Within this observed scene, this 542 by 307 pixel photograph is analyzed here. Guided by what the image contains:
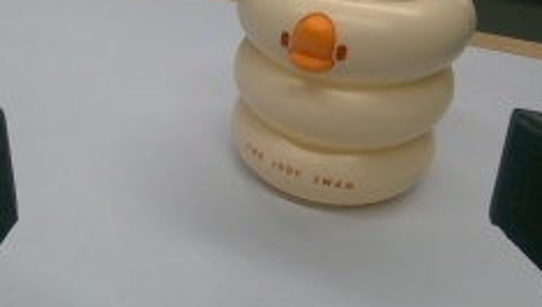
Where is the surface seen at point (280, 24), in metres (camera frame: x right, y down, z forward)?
(0.003, -0.051, 0.196)

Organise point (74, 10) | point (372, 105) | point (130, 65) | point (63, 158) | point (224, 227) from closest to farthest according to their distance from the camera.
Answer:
point (372, 105)
point (224, 227)
point (63, 158)
point (130, 65)
point (74, 10)

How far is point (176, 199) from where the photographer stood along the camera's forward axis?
0.781 feet

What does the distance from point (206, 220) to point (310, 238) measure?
0.153 feet

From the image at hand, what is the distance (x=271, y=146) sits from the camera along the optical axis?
230 mm

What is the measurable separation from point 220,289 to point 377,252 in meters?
0.070

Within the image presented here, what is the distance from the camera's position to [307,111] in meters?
0.208

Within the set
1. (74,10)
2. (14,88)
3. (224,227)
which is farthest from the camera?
(74,10)

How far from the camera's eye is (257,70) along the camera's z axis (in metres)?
0.220

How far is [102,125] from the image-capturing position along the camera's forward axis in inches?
11.07

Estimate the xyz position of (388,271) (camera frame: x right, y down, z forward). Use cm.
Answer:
(4.7, 4.8, 21.7)

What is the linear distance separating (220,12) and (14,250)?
293mm

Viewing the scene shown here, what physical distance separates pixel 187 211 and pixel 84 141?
8.0cm

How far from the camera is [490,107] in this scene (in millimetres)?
339

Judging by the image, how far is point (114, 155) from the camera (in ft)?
0.853

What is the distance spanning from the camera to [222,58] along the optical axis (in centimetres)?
36.2

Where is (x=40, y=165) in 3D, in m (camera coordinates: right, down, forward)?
(-0.119, 0.006, 0.249)

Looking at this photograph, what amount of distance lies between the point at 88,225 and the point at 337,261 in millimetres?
109

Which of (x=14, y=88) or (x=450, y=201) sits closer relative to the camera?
(x=450, y=201)

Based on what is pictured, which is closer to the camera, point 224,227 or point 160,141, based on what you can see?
point 224,227

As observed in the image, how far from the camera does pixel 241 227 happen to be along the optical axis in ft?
0.748

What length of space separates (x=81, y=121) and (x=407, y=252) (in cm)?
18.8

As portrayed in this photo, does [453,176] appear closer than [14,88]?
Yes
